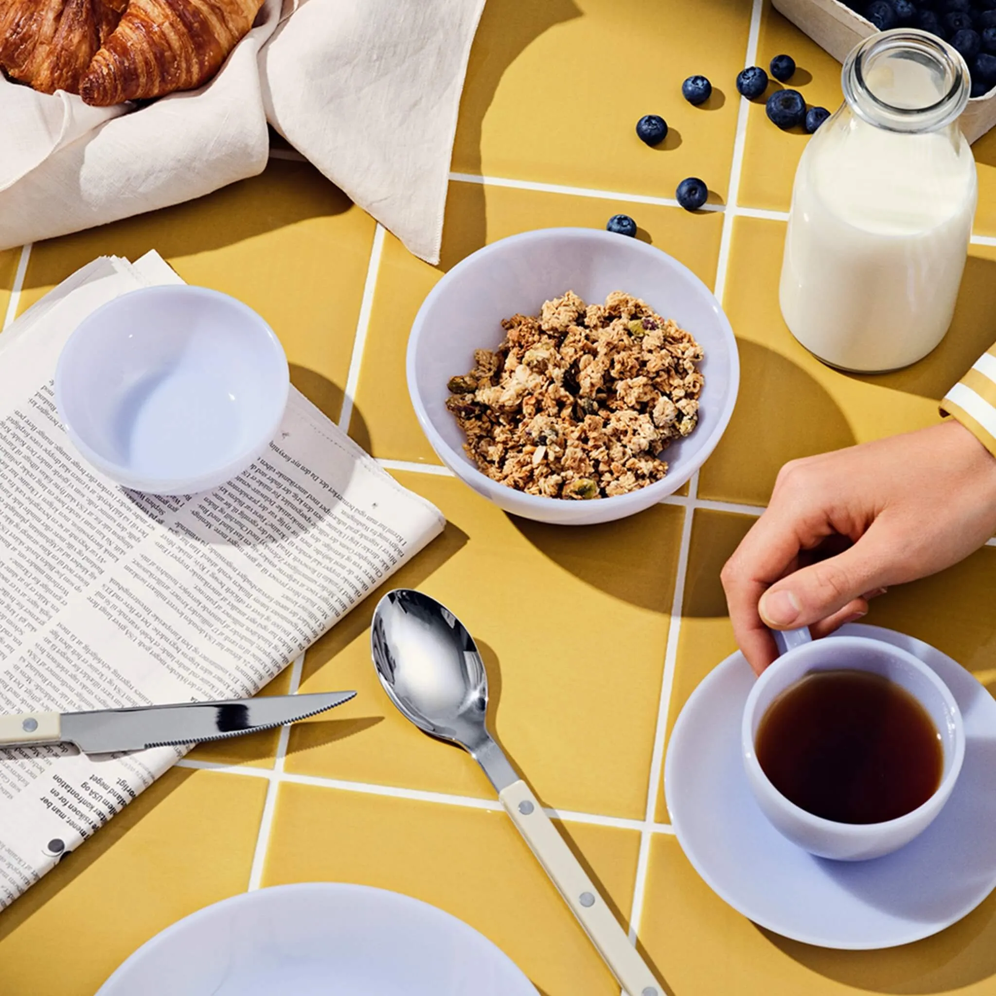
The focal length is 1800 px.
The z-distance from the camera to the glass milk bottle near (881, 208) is 72.3 cm.
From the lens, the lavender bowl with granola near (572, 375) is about 78.2 cm away.
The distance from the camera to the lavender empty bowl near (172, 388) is 81.5 cm.
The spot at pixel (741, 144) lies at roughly 84.9 cm from the camera.
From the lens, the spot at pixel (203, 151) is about 83.1 cm away.
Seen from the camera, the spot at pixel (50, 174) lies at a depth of 82.9 cm.
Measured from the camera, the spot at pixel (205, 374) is 81.8 cm away.
